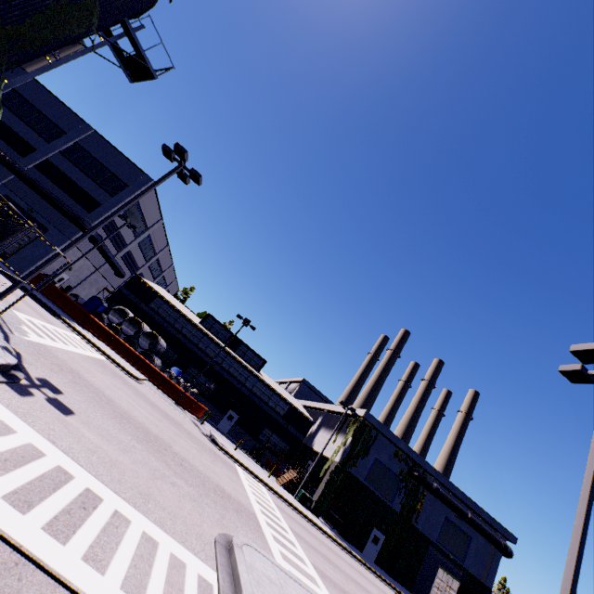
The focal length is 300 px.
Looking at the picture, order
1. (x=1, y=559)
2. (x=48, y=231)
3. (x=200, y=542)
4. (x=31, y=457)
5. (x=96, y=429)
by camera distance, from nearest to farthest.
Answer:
(x=1, y=559)
(x=31, y=457)
(x=200, y=542)
(x=96, y=429)
(x=48, y=231)

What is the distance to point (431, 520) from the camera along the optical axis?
31.1 meters

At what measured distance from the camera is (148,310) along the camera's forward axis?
121 feet

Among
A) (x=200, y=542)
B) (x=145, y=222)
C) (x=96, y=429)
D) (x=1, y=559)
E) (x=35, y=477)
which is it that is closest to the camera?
(x=1, y=559)

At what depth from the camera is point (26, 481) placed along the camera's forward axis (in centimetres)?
477

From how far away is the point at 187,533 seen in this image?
7145 mm

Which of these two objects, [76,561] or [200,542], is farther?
[200,542]

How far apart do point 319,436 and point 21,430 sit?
36405 millimetres

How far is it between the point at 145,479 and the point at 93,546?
12.7 feet

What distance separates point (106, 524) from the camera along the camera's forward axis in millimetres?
5246

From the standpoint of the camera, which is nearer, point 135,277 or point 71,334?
point 71,334

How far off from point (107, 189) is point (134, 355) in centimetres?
1707

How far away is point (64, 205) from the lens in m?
27.2

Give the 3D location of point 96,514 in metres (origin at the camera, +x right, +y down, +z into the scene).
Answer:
(-3.58, 3.88, 5.29)

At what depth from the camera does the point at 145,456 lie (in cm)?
974

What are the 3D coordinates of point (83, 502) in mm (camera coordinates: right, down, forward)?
(-3835, 3685, 5324)

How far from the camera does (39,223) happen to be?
91.4 feet

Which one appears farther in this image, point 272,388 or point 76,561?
point 272,388

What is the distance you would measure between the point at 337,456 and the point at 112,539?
2898 centimetres

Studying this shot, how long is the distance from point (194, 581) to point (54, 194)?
33333mm

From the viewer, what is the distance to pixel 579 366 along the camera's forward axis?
9328mm

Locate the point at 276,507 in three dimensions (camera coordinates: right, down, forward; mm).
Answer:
(-1319, 13283, 18766)

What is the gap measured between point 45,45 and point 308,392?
5956 centimetres
